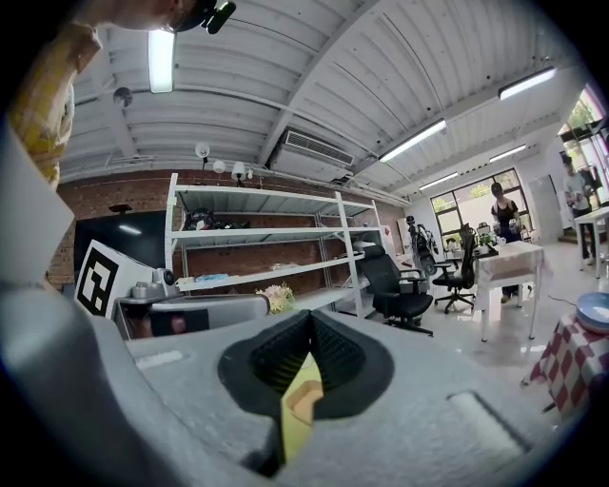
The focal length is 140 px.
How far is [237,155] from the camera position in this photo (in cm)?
217.8

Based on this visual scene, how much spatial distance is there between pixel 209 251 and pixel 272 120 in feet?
6.577

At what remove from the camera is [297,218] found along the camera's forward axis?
8.213 feet

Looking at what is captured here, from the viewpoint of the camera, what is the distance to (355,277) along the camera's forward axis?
1.982 meters

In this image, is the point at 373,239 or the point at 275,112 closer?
the point at 275,112

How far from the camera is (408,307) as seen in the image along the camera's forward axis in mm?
1168

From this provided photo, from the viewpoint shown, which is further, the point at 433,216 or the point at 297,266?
the point at 433,216

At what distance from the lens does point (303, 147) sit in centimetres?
190.0

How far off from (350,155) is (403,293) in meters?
2.422

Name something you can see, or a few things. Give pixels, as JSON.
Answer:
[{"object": "container", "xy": [303, 400]}]

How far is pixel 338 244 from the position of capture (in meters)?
2.881

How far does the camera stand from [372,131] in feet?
6.683

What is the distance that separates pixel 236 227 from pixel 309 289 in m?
1.597

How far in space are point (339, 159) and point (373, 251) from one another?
1.674m

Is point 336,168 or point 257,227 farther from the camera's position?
point 336,168

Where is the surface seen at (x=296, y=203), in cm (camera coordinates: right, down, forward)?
(-14.9, -51.5, 197.8)

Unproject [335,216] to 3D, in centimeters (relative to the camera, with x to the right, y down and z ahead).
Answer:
(60.6, -49.7, 300.7)

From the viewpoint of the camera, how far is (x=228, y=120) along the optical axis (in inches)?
58.19
